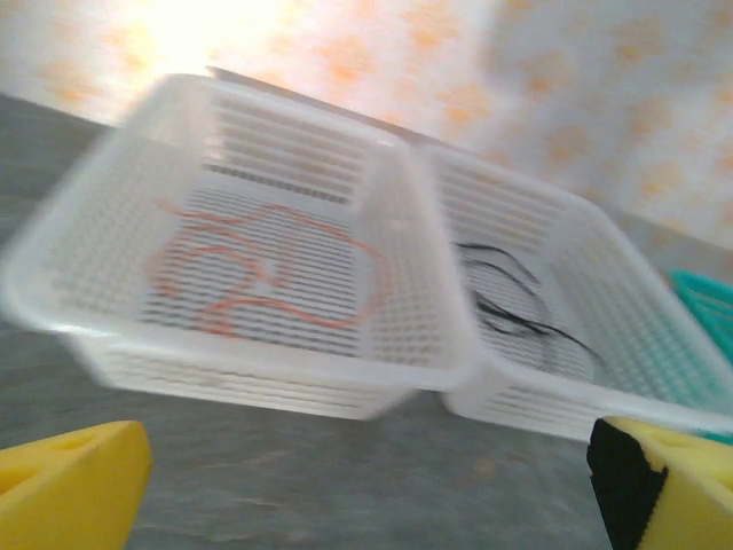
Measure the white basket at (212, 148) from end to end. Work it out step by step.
True span ≈ 26.8 cm
Opposite edges: (34, 215), (453, 271)
Span in pixels = sqrt((453 - 34)^2 + (271 - 215)^2) = 423 px
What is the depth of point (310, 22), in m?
0.465
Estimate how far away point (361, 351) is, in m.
0.384
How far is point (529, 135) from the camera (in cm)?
54.5
